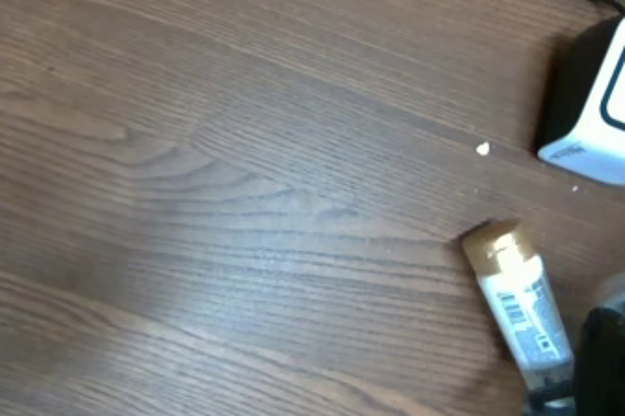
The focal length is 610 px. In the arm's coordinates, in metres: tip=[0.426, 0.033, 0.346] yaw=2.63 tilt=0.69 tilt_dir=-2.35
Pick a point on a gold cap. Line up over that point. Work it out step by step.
Gold cap: pixel (497, 247)
Where the gripper would land: (144, 273)
Gap right in the picture ≈ 0.256 m
Gap up in the picture ≈ 0.020 m
Picture right, in the arm's axes = (cos(yaw), sin(yaw)) = (cos(2.63), sin(2.63)) = (-0.872, 0.490)
Picture up, in the arm's axes = (-sin(yaw), cos(yaw)) = (-0.490, -0.872)
Move = gap right × picture right + gap up × picture up = 0.256 × (-0.872, 0.490) + 0.020 × (-0.490, -0.872) = (-0.233, 0.108) m
Target = tip + move = (0.426, 0.033) + (-0.233, 0.108) = (0.193, 0.141) m
Distance to move = √((-0.233)² + 0.108²) = 0.257 m
Lined up already (within 0.02 m)? 0.257 ≥ 0.02, so no
